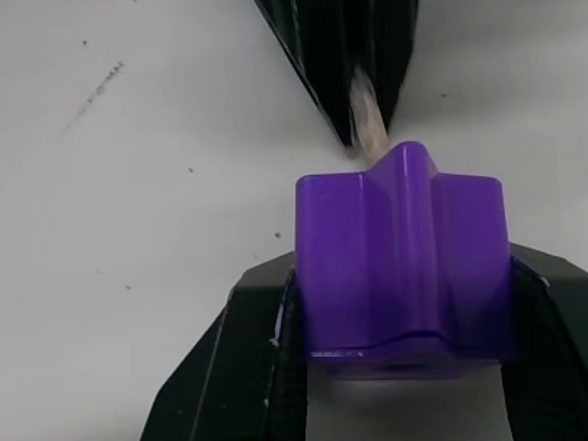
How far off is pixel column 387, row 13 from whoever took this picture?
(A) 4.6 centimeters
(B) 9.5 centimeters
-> (B) 9.5 centimeters
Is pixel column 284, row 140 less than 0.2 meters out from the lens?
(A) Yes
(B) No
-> (A) Yes
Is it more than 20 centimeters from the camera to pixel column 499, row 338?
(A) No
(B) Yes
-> (A) No
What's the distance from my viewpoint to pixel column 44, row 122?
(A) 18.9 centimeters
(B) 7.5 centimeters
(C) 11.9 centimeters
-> (C) 11.9 centimeters
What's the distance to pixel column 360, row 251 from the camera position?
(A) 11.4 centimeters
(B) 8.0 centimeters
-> (B) 8.0 centimeters
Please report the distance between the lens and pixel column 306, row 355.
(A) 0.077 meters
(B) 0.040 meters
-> (A) 0.077 meters
